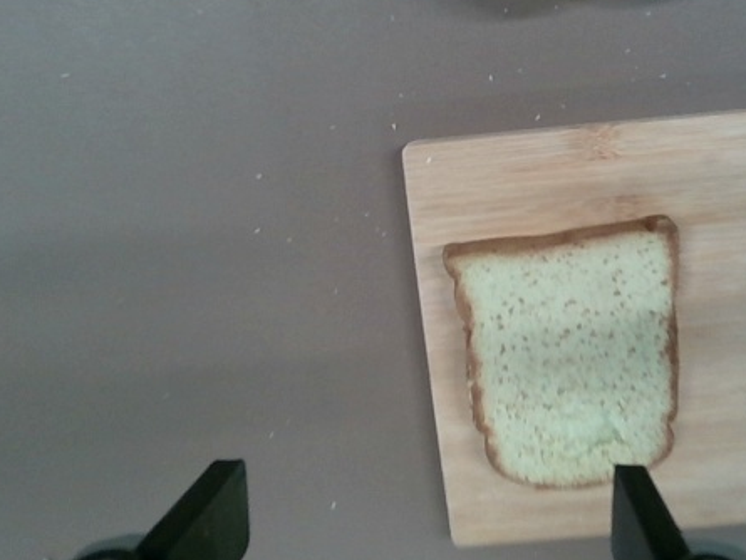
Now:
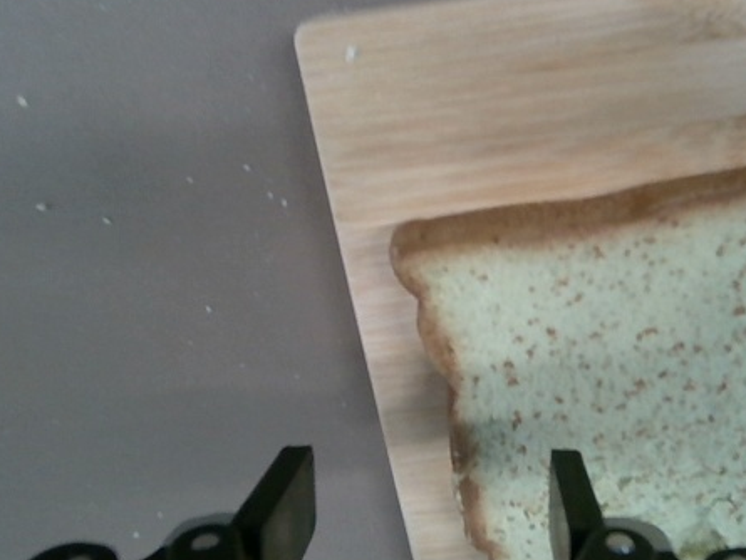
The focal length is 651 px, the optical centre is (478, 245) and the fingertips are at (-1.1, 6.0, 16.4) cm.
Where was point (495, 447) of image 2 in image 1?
[491, 365]
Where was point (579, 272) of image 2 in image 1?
[535, 269]
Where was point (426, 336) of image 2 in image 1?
[458, 300]
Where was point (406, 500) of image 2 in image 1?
[438, 410]
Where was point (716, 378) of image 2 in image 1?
[607, 330]
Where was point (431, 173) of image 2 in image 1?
[464, 219]
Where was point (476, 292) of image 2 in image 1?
[484, 277]
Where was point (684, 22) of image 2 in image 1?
[588, 151]
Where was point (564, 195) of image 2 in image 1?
[530, 233]
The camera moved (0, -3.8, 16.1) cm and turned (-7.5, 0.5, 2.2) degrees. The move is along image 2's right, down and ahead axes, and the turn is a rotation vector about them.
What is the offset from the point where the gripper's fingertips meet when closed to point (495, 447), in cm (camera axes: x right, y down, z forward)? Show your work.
Match in image 1: (491, 365)
Lens distortion: small
Without the rotation = (491, 365) rotated by (7.5, -0.5, -2.2) degrees = (488, 278)
Shift in y = 278 - 447 = -169 px
Pixels from centre = 278 - 245 = 33 px
Depth = (focal length * move down - pixels from centre * move ahead) / shift = (651 * (-3.8) - 33 * 16.1) / (-169) = (-2473.8 - 531.3) / (-169) = -3005.1 / (-169) = 17.8 cm
Right of the camera = (x - centre x) * depth / focal length = (495 - 478) * 17.8 / 651 = 0.5 cm
Down from the camera = (y - centre y) * depth / focal length = (447 - 245) * 17.8 / 651 = 5.5 cm
From the fingertips = (right, down, depth) - fingertips = (0.5, 5.5, 17.8) - (-1.1, 6.0, 16.4) = (1.6, -0.5, 1.4) cm
If I closed now, would that point be between the fingertips? maybe
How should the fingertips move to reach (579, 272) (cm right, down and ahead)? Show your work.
Match in image 1: (535, 269)
Lens distortion: small
Without the rotation = (535, 269) rotated by (7.5, -0.5, -2.2) degrees = (529, 182)
Shift in y = 182 - 272 = -90 px
Pixels from centre = 182 - 245 = -63 px
Depth = (focal length * move down - pixels from centre * move ahead) / shift = (651 * (-3.8) - (-63) * 16.1) / (-90) = (-2473.8 - (-1014.3)) / (-90) = -1459.5 / (-90) = 16.2 cm
Right of the camera = (x - centre x) * depth / focal length = (579 - 478) * 16.2 / 651 = 2.5 cm
Down from the camera = (y - centre y) * depth / focal length = (272 - 245) * 16.2 / 651 = 0.7 cm
From the fingertips = (right, down, depth) - fingertips = (2.5, 0.7, 16.2) - (-1.1, 6.0, 16.4) = (3.6, -5.3, -0.2) cm
If I closed now, would that point be between the fingertips? no
